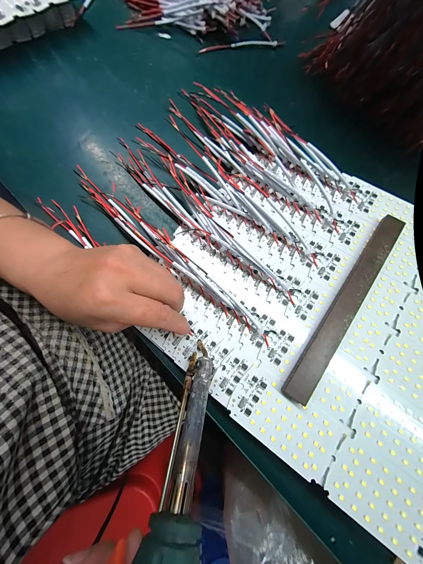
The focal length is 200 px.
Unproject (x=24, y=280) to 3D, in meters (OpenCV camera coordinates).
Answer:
(-0.153, -0.001, 0.164)

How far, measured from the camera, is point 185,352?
0.649ft

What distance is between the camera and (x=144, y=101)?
0.29 m

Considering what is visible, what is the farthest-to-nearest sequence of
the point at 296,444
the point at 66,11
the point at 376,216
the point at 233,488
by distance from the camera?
the point at 233,488 → the point at 66,11 → the point at 376,216 → the point at 296,444

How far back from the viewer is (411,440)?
0.16 m

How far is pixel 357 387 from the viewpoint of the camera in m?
0.18

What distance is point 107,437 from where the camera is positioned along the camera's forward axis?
25.4cm

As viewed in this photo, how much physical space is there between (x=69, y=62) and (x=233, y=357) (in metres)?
0.46

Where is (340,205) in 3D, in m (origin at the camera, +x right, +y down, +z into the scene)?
(0.151, -0.090, 0.238)

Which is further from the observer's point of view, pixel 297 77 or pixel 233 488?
pixel 233 488

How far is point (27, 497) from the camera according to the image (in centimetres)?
16.1

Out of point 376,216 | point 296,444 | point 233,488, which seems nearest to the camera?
point 296,444

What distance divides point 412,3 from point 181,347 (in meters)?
0.48

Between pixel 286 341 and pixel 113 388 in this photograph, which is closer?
pixel 286 341

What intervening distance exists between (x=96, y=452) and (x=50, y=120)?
17.15 inches

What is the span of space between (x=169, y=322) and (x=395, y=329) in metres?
0.21

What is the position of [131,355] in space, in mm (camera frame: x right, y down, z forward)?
(-112, 103, 282)

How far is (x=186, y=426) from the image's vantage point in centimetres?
13.0

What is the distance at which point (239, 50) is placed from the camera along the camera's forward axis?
1.072 feet

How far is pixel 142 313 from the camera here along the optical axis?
146mm

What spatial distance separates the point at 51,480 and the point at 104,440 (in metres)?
0.08

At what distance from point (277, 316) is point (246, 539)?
39.6cm

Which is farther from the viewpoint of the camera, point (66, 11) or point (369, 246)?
point (66, 11)
